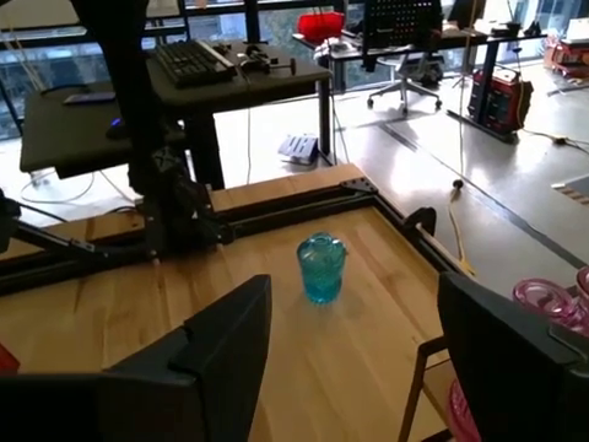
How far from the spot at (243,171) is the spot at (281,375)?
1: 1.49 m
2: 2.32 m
2
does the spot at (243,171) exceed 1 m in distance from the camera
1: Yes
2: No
1
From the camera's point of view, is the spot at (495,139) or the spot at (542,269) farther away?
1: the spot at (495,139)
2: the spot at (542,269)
1
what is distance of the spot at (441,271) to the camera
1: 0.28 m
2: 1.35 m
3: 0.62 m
3
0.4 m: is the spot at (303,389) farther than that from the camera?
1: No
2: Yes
2
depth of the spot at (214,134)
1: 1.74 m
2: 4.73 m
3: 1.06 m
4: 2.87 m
3
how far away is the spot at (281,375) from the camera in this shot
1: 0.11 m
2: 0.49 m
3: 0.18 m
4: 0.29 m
2
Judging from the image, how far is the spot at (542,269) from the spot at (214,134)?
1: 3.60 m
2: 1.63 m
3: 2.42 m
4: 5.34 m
2
